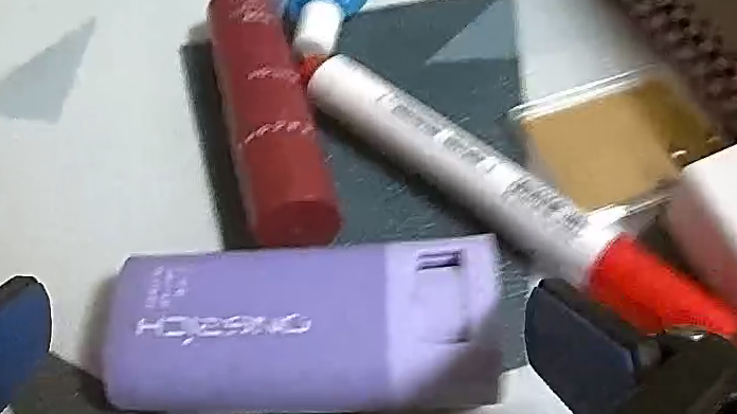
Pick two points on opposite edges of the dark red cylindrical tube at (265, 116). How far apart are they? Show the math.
Actual size ≈ 2.4 cm
Endpoints: (228, 126), (310, 106)
Size in the image = √((310 − 228)² + (126 − 106)²) = 84 px
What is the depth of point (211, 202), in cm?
22.7
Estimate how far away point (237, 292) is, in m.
0.18
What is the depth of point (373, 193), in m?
0.22
